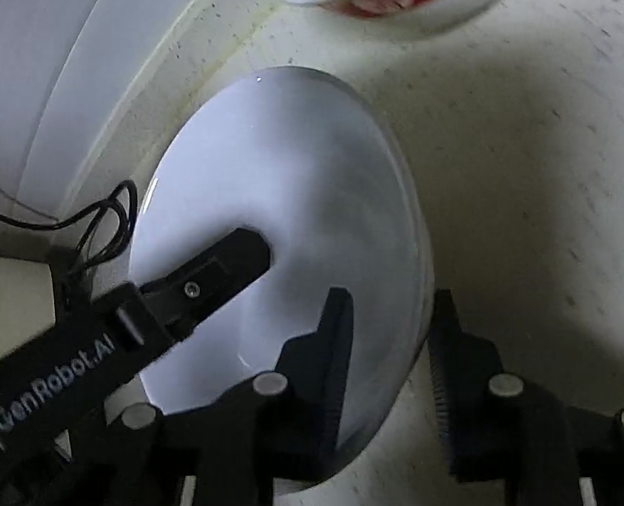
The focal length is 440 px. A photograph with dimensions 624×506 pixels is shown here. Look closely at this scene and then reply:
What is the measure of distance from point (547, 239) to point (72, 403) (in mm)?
129

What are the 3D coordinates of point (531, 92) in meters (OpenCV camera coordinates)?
(0.071, -0.052, 0.122)

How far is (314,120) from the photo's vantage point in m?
0.134

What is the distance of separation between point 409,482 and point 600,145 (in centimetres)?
13.2

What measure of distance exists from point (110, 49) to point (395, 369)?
0.259m

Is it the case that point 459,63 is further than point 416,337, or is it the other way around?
point 459,63

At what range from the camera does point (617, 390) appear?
0.096 m

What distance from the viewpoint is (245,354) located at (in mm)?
157

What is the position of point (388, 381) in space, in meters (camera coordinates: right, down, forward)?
(0.017, 0.030, 0.098)

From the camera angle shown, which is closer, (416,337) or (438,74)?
(416,337)

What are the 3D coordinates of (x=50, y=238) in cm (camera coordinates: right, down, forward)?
(-30.6, -0.7, 44.0)

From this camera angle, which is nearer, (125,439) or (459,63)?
(125,439)

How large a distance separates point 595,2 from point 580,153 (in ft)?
0.185

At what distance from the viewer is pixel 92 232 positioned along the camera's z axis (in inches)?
16.25

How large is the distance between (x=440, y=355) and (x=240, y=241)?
89mm

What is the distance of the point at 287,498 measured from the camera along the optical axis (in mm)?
186

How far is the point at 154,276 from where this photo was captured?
0.529 feet

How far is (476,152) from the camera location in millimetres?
136

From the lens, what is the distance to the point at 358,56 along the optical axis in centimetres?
18.1

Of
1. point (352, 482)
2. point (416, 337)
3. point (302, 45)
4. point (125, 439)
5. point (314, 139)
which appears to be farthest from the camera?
point (302, 45)

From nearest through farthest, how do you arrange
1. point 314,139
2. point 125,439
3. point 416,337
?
point 125,439
point 416,337
point 314,139

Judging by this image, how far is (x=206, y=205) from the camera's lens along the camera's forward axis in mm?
164

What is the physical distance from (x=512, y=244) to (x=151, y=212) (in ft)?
0.429
